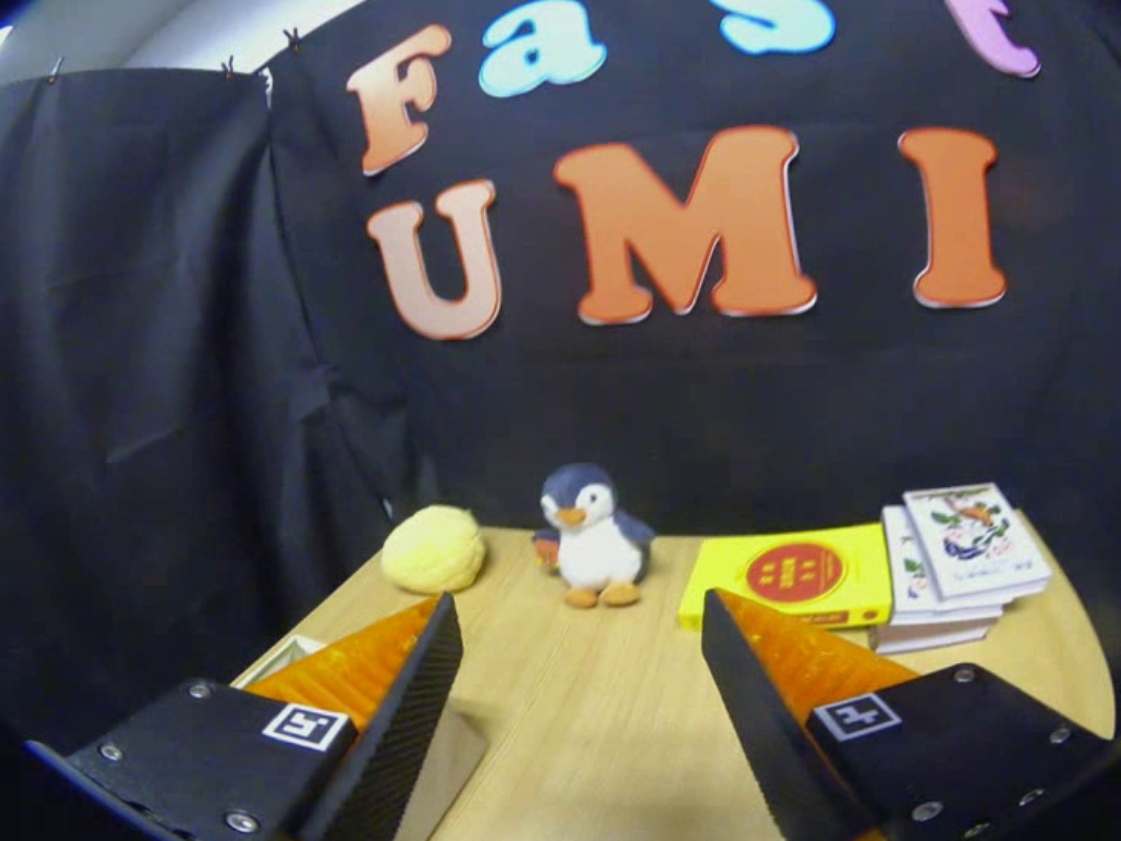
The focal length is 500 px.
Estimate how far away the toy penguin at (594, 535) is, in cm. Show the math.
True size ≈ 12.5 cm
Edge pixels: (557, 543), (647, 524)
Apparent size = √((647 − 557)² + (543 − 524)²) = 92 px
Depth = focal length × true size / apparent size = 500 × 12.5 / 92 = 67.9 cm
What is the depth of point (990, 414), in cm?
57.9
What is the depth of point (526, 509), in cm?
102.5
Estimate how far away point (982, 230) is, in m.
0.496
